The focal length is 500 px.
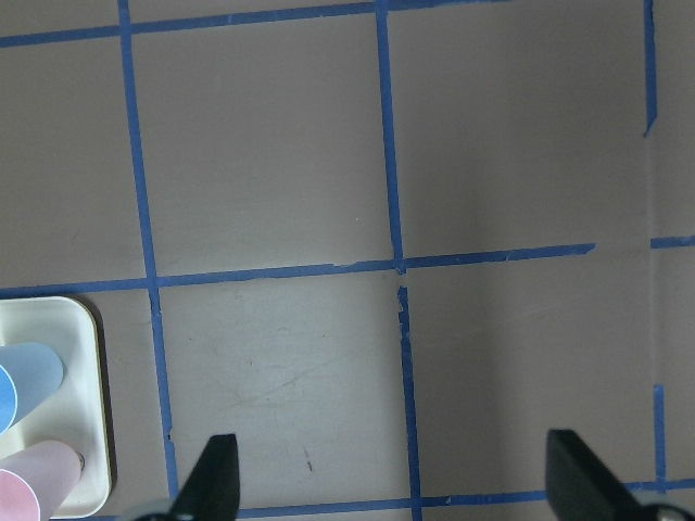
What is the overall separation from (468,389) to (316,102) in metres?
0.310

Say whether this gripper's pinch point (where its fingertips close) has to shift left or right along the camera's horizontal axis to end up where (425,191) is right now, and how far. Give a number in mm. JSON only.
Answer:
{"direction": "right", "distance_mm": 58}

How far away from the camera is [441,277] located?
0.481m

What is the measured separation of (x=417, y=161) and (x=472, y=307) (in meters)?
0.149

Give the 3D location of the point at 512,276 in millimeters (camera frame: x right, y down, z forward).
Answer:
(154, 13, 480)

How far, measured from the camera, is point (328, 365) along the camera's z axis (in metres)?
0.491

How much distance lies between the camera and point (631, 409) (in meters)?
0.488

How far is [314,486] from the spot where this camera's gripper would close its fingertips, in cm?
38.2

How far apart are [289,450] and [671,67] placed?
512mm

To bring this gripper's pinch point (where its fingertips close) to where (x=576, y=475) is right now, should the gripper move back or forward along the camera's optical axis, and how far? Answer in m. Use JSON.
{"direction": "back", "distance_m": 0.034}

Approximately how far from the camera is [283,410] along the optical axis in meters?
0.496

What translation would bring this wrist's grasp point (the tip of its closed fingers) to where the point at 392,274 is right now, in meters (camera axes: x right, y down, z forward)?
(0.028, -0.046, 0.322)

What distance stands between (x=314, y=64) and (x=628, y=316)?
381mm

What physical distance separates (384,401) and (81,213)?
34.5cm

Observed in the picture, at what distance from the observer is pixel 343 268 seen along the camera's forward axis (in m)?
0.483

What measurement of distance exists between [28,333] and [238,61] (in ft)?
1.092

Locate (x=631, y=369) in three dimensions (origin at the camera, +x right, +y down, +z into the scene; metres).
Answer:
(0.271, 0.103, 0.485)

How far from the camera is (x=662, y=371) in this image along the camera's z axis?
484mm

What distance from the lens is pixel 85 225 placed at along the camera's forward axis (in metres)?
0.485

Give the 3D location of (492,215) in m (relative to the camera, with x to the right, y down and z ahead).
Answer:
(0.134, -0.045, 0.476)

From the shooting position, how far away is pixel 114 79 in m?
0.473

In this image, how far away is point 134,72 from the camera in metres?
0.472
